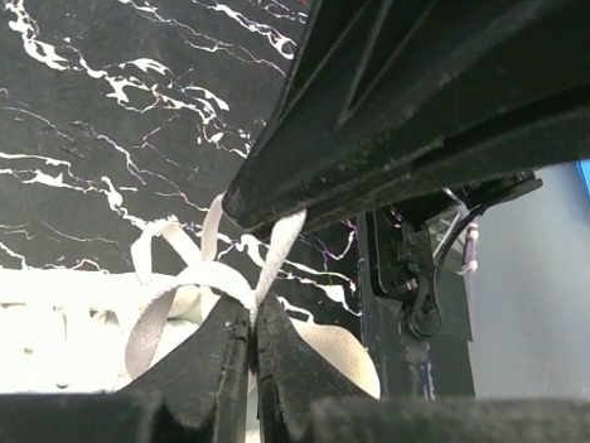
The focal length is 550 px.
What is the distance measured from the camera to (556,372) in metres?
0.548

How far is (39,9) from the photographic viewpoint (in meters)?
0.353

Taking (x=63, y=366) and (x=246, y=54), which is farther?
(x=246, y=54)

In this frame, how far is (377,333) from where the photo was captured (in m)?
0.418

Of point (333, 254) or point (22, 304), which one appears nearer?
point (22, 304)

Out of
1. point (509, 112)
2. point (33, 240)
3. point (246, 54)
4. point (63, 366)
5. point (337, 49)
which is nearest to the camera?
point (509, 112)

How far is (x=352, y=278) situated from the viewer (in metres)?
0.426

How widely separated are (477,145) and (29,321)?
0.509ft

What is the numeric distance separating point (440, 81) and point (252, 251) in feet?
0.958

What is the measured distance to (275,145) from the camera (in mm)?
129

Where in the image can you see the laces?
(206, 271)

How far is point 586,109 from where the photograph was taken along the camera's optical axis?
3.68 inches

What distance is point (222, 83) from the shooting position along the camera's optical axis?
1.409 feet

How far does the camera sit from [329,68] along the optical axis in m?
0.127

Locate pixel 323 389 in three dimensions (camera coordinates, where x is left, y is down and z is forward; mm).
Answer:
(-4, 26, 83)

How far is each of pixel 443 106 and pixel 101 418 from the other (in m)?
0.081

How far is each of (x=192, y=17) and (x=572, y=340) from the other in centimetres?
50.4

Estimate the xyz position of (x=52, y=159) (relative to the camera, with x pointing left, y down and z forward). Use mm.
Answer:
(143, -36, 313)
